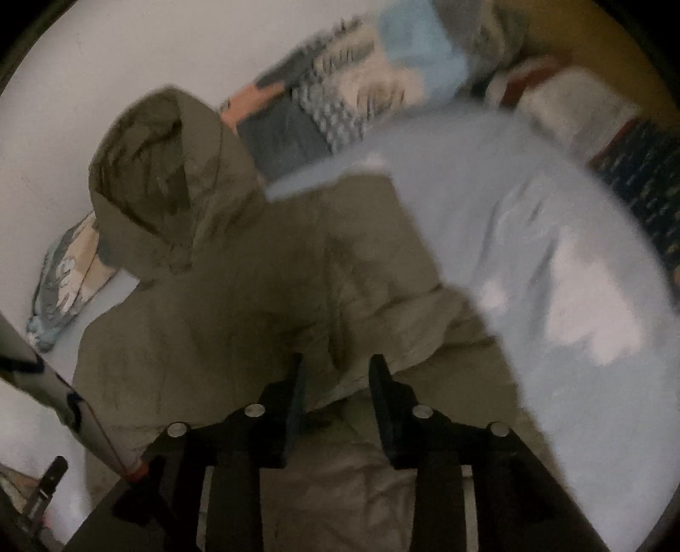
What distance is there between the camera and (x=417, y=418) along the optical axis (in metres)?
0.07

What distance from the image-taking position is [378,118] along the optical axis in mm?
361

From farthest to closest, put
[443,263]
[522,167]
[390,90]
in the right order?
[390,90] → [522,167] → [443,263]

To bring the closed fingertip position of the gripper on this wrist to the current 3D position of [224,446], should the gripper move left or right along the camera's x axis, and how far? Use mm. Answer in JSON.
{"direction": "left", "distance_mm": 32}

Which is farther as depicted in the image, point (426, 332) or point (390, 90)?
point (390, 90)

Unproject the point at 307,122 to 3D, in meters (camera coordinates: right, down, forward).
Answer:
(-0.043, -0.266, 0.343)

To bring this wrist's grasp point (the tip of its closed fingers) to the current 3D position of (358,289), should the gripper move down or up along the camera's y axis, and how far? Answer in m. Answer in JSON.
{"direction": "up", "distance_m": 0.039}

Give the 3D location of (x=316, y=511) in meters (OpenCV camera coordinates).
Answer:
(-0.012, 0.138, 0.120)

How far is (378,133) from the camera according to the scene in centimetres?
38.7

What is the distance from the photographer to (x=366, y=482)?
0.12 metres

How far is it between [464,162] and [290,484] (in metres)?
0.40

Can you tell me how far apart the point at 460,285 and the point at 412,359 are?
0.09m

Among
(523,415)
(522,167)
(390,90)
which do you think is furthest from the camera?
(390,90)

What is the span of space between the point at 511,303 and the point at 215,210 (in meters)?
0.34

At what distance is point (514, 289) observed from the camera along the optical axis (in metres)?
0.19

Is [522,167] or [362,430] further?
[522,167]

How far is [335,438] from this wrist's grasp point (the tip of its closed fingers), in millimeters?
60

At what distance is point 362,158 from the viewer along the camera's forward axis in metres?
0.36

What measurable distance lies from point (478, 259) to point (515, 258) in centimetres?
3.8

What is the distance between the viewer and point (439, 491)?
0.04 metres

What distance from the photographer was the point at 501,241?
0.706 feet

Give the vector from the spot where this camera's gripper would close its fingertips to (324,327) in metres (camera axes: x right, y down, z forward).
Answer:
(-0.009, -0.012, 0.051)

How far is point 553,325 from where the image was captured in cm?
15.8

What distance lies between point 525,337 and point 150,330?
33.9cm

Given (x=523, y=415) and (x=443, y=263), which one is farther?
(x=443, y=263)

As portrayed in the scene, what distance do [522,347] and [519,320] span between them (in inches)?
0.93

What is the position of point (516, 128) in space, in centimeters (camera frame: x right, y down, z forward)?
(31.9, -28.9, 30.7)
